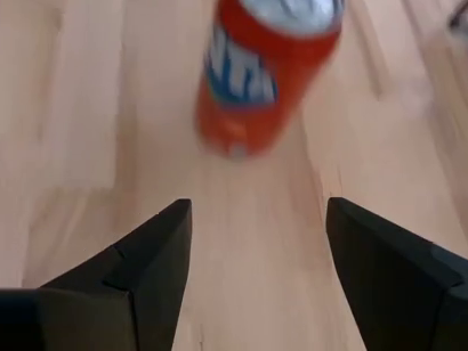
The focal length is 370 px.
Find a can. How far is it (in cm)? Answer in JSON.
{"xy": [275, 31], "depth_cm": 16.0}
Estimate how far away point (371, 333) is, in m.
0.08
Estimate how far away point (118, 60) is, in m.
0.28
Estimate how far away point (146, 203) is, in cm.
23.8
